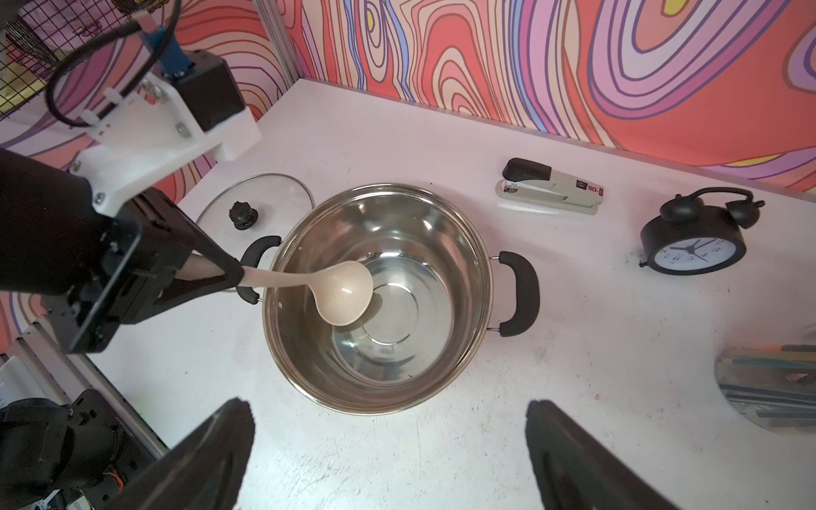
Q: How close are the fingertips to the black alarm clock, distance-wise? Report lengths in millimetres. Reply in plain English.
A: The straight-line distance between the gripper tips and the black alarm clock is 433 mm.
Q: How close are the fingertips to the stapler, distance-wise? Report lengths in millimetres. Reply in plain English.
A: The straight-line distance between the gripper tips and the stapler is 443 mm.
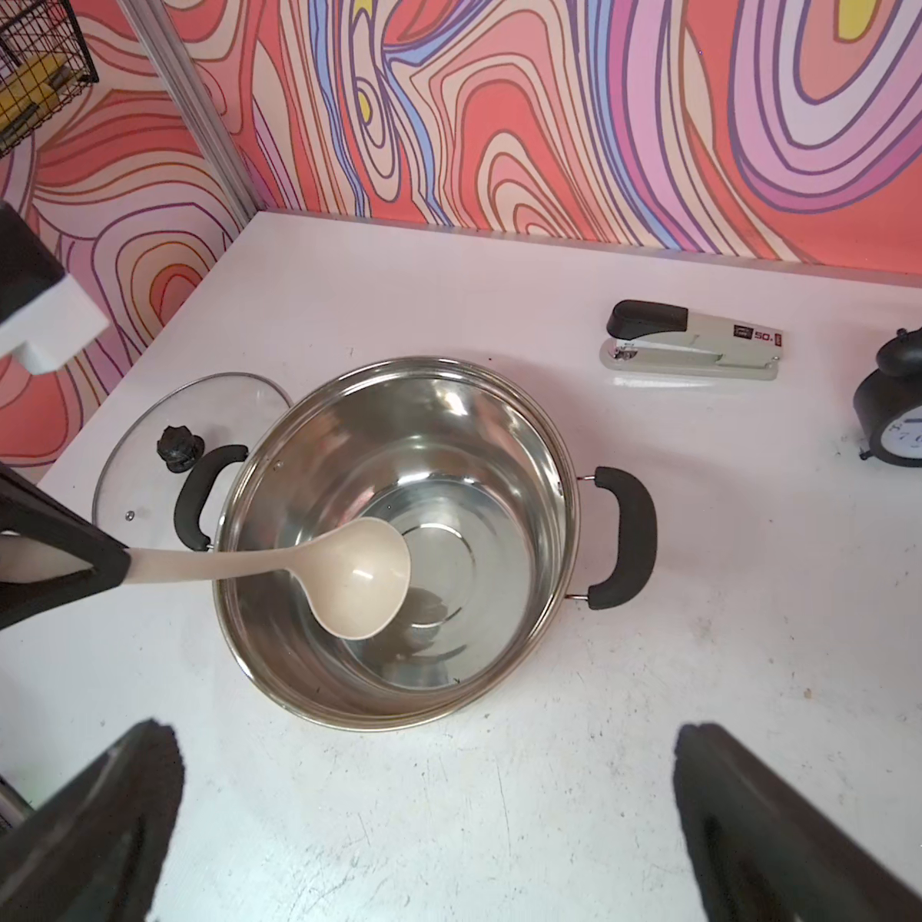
Q: How close are the fingertips to the steel pot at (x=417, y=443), distance-wise? Report lengths in millimetres. Reply in plain English.
A: The straight-line distance between the gripper tips and the steel pot is 378 mm.
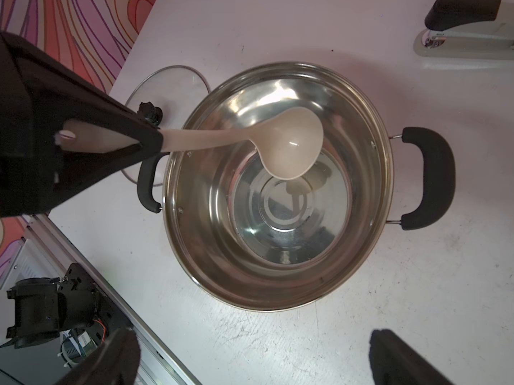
Q: How close are the fingertips to the spoon, distance-wise? Report lengths in millimetres. Reply in plain English.
A: The straight-line distance between the gripper tips and the spoon is 256 mm.
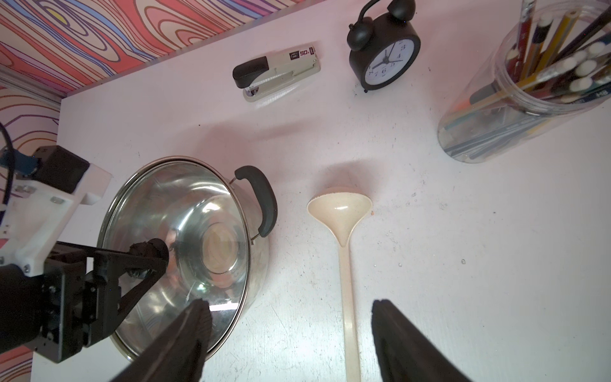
Q: How close are the fingertips to the pot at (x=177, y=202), distance-wise? Report lengths in millimetres. Reply in plain English.
A: The straight-line distance between the gripper tips and the pot is 367 mm.
